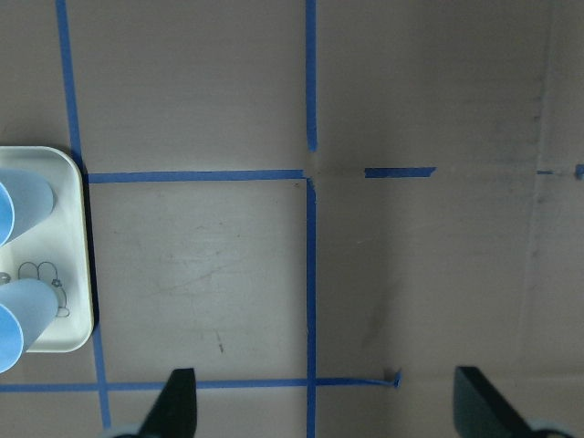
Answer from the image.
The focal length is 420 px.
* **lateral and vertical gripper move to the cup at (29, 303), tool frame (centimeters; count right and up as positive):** (-26.8, -4.8)
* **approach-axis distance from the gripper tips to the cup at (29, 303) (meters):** 0.242
